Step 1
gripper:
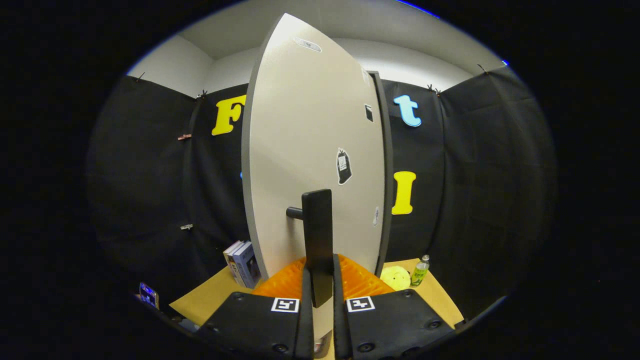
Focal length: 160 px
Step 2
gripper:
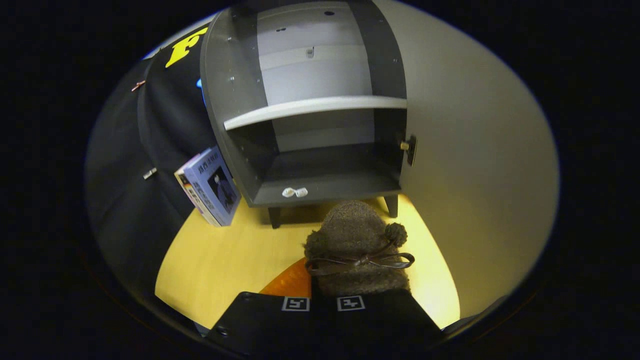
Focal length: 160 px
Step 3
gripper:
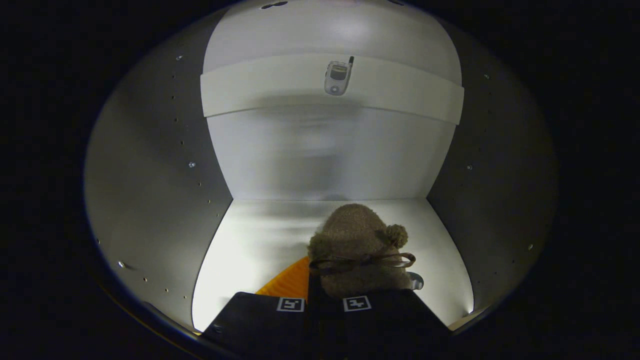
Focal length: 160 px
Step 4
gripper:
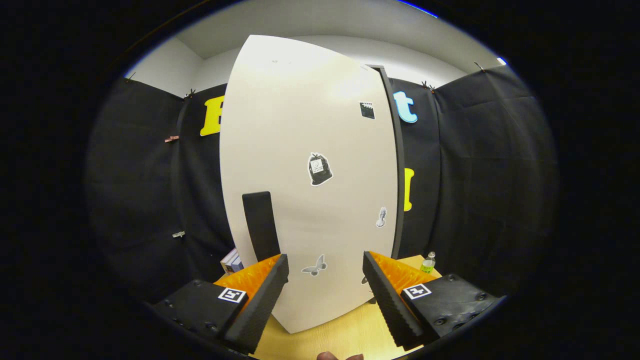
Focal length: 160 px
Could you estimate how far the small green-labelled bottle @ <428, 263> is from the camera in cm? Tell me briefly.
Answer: Roughly 50.4 cm.
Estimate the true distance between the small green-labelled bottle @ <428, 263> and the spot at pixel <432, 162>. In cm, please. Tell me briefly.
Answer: Estimated: 70.9 cm.
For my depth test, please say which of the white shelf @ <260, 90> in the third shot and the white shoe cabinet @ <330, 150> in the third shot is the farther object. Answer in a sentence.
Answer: The white shoe cabinet is more distant.
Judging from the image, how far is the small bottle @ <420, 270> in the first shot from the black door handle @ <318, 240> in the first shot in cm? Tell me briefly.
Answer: About 66.3 cm apart.
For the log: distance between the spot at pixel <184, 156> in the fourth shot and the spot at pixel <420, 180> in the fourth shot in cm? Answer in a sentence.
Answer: I'd say 145.5 cm.
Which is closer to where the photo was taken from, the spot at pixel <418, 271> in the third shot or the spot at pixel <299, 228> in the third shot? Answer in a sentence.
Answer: It's the spot at pixel <418, 271> in the third shot.
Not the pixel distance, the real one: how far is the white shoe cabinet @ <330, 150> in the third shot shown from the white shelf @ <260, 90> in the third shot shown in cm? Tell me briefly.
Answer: Approximately 11.1 cm.
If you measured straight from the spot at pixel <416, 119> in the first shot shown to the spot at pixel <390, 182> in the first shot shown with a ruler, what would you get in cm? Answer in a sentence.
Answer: I'd say 79.2 cm.
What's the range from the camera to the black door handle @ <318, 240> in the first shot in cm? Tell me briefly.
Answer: Estimated at 11.7 cm.
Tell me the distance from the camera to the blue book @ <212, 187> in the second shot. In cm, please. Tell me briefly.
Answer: About 42.1 cm.
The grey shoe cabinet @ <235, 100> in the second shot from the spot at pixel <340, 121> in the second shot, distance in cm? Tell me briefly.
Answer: roughly 35.4 cm
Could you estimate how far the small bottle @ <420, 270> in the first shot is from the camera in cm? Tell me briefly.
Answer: Around 50.7 cm.
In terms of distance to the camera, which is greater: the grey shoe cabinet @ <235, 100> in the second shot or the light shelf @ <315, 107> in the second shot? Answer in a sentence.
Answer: The grey shoe cabinet sits farther back.
